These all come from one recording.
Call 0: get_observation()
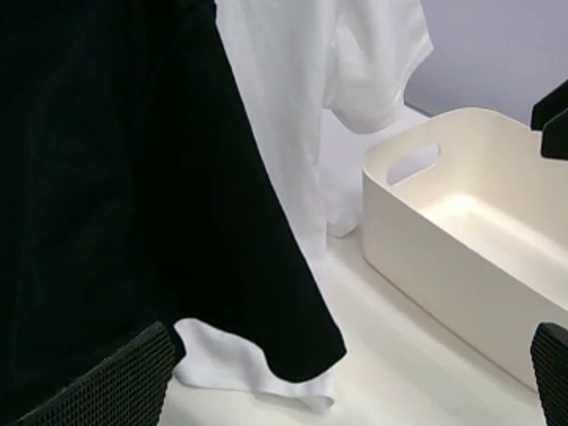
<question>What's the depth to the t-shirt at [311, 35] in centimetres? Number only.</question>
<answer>51.1</answer>
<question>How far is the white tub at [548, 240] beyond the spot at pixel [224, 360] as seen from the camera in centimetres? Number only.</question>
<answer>11.0</answer>
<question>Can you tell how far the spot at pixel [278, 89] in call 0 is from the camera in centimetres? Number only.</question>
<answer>54.3</answer>
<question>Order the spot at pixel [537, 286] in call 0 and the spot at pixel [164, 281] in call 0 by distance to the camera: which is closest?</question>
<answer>spot at pixel [164, 281] in call 0</answer>
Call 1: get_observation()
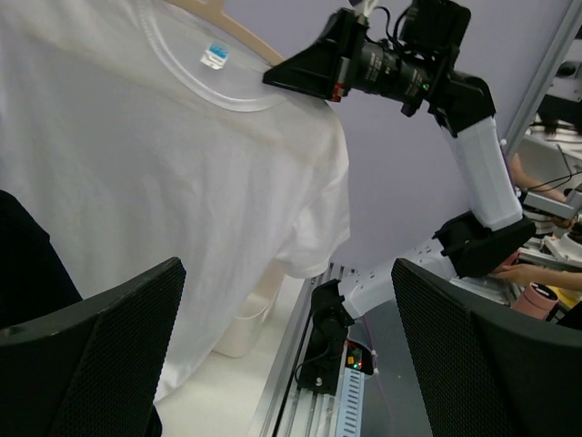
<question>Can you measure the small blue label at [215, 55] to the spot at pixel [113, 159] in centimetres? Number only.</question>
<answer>18.3</answer>
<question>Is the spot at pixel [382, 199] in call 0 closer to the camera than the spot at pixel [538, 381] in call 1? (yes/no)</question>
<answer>No</answer>
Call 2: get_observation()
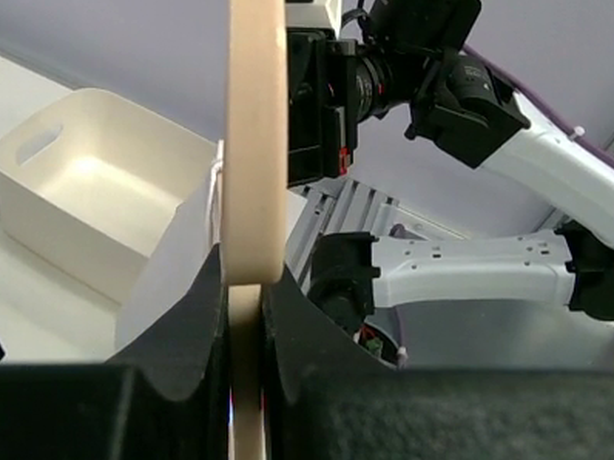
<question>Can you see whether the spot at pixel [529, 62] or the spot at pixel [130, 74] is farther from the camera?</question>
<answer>spot at pixel [130, 74]</answer>
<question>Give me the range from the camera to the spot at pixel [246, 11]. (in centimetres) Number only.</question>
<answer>9.0</answer>
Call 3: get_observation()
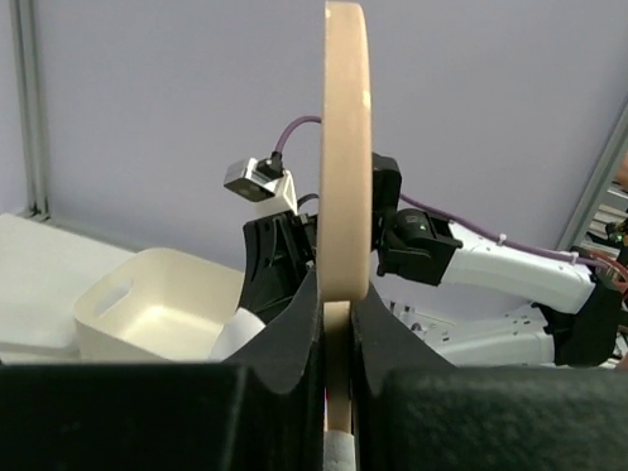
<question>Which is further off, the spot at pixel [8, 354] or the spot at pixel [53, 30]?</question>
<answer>spot at pixel [53, 30]</answer>
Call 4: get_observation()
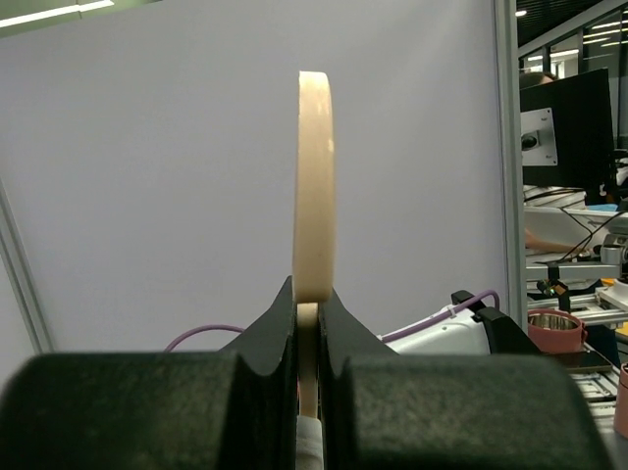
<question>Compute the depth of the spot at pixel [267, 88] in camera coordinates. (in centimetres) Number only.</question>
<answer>70.1</answer>
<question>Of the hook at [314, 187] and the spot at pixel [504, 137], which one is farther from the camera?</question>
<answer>spot at pixel [504, 137]</answer>
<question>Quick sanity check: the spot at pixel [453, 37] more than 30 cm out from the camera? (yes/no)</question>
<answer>Yes</answer>
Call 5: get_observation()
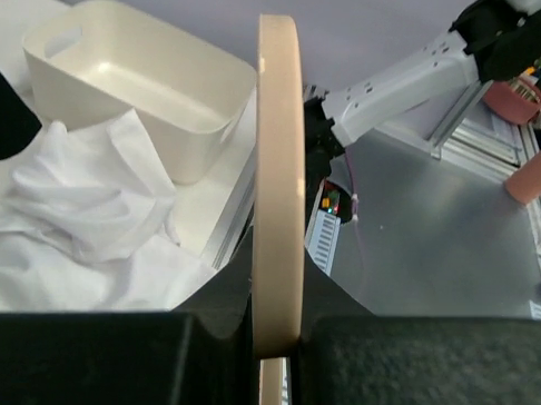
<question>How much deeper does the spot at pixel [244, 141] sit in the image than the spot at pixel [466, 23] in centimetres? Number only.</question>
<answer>25.9</answer>
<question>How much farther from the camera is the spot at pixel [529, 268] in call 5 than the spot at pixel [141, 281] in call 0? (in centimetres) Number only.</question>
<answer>40.1</answer>
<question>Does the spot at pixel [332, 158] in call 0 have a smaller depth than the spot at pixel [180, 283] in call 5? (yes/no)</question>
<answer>No</answer>
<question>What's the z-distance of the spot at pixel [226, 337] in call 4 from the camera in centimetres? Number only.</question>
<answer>82.4</answer>
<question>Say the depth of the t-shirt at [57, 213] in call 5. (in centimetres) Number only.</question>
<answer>47.1</answer>
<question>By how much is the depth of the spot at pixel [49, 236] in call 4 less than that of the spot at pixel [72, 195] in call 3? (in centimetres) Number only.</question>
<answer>24.5</answer>
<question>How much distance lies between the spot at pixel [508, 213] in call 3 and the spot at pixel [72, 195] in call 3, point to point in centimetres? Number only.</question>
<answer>87.4</answer>
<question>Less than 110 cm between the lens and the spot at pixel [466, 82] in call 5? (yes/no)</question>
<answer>Yes</answer>
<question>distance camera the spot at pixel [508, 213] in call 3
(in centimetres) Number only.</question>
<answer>82.2</answer>
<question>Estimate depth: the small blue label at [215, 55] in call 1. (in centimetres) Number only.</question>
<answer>40.3</answer>
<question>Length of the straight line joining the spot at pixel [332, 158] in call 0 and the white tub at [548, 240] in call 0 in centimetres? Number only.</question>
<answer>28.8</answer>
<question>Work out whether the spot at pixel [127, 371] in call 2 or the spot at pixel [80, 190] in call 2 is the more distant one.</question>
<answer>spot at pixel [80, 190] in call 2</answer>
